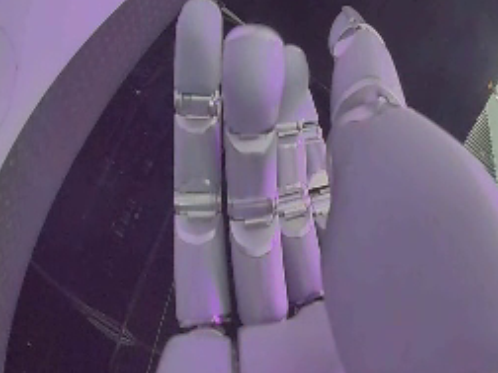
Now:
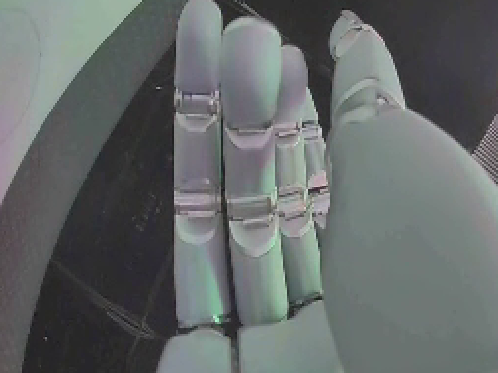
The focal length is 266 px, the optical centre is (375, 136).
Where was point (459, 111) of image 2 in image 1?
[440, 116]
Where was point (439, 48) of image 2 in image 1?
[420, 53]
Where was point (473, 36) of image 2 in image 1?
[453, 41]
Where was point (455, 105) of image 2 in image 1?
[436, 110]
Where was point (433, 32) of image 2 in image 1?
[414, 37]
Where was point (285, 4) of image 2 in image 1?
[266, 9]
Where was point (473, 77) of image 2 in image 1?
[453, 82]
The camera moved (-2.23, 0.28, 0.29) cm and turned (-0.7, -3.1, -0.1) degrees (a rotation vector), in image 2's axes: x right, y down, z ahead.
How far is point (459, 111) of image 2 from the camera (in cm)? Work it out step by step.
Match in image 1: (440, 116)
Lens distortion: small
With the camera's turn undone = (440, 116) rotated by (0.7, 3.1, 0.1) degrees = (456, 113)
Shift in x = 456 - 459 = -3 px, too small to triangulate
Depth: about 121.4 cm
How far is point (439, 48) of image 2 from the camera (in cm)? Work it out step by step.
Match in image 1: (420, 53)
Lens distortion: too large to triangulate
Depth: about 107.8 cm
